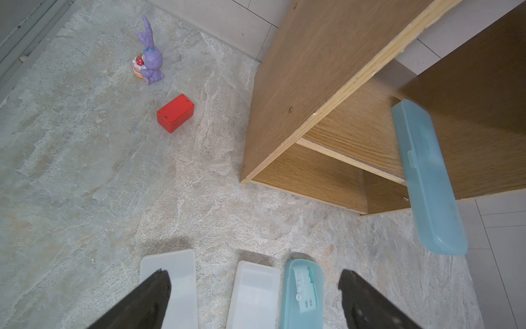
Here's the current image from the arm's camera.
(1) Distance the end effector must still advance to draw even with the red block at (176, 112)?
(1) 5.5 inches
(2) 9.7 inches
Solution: (2) 9.7 inches
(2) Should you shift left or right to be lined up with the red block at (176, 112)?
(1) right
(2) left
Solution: (2) left
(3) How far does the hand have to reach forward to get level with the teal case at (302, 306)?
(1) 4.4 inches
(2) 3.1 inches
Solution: (1) 4.4 inches
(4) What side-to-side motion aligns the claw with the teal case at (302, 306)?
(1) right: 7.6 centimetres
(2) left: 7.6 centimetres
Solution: (1) right: 7.6 centimetres
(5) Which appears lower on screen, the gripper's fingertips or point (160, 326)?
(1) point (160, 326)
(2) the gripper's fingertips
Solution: (1) point (160, 326)
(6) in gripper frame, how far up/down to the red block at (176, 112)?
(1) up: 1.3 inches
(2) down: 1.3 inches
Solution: (1) up: 1.3 inches
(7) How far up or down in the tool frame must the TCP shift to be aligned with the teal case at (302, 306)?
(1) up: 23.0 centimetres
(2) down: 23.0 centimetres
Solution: (2) down: 23.0 centimetres
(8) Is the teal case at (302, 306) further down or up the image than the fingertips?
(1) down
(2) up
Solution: (1) down
